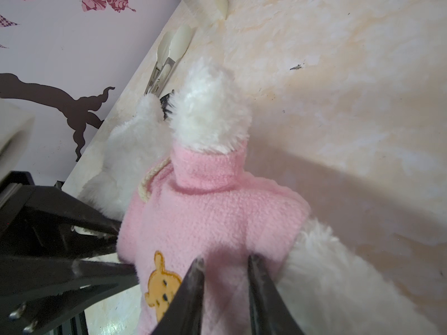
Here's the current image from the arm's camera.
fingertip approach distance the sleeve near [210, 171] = 3 cm
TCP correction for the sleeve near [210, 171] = left 1 cm, then up 4 cm
